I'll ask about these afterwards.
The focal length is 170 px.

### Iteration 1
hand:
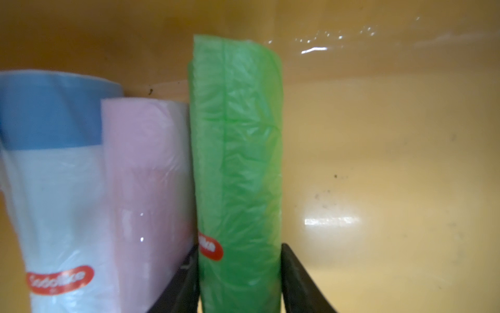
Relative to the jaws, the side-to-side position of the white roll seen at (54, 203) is 7.8 cm to the left.
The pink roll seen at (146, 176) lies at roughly 7.4 cm from the camera.
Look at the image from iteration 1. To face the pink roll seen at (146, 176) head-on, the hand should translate 4.0 cm to the left and 4.6 cm up.

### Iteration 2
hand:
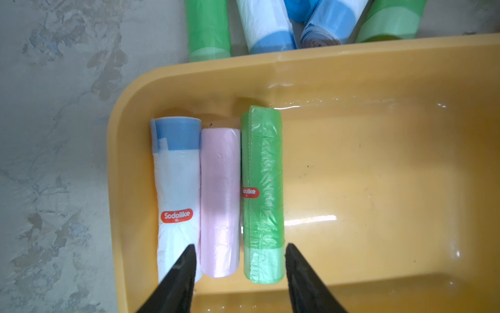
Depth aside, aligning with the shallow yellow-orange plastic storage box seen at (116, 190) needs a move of 9.3 cm to the left and 0.5 cm up.
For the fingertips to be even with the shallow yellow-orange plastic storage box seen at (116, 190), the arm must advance 4.2 cm.
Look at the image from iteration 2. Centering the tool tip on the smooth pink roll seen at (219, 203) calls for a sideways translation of 2.0 cm to the left.
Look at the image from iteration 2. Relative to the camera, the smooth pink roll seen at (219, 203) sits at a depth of 16.4 cm.
